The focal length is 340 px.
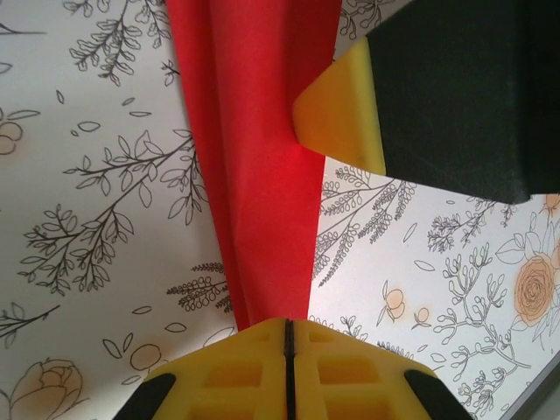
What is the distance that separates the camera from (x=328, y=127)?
0.331 ft

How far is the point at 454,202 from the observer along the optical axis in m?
0.16

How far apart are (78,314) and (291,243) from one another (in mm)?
69

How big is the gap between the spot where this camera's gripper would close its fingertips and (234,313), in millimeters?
28

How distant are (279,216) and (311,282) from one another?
0.093 feet

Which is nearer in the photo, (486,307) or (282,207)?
(282,207)

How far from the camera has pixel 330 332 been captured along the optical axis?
8.0 cm

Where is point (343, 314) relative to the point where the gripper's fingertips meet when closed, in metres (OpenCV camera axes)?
(0.022, 0.007, 0.043)

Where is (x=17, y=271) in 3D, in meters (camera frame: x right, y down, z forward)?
(-0.070, 0.016, 0.089)

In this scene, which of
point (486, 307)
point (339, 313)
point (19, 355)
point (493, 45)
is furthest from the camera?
point (486, 307)

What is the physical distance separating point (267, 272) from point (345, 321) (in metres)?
0.04

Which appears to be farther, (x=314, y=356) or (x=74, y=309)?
(x=74, y=309)

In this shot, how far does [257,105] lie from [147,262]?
0.06 metres

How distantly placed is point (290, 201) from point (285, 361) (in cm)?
6.2

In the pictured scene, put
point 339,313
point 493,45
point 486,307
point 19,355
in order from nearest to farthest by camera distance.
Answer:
point 493,45 < point 19,355 < point 339,313 < point 486,307

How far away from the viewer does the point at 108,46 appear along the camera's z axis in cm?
9.5

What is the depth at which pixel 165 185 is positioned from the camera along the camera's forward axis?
0.10 meters

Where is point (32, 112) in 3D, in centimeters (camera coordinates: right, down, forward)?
(-6.6, -2.6, 8.8)

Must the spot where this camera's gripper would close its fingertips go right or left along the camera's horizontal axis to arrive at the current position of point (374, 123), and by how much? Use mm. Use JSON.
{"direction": "right", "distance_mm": 22}

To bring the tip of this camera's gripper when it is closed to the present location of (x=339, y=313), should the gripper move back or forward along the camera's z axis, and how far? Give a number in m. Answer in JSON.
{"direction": "forward", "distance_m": 0.042}

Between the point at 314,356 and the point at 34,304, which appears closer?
the point at 314,356

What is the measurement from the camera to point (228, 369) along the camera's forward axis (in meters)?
0.07

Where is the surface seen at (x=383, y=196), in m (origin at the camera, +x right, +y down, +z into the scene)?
(0.042, -0.006, 0.141)

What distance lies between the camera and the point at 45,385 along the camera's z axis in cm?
9.4

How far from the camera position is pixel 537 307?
19.7 cm

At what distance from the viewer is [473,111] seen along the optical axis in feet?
0.23

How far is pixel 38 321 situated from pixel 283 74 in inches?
4.09
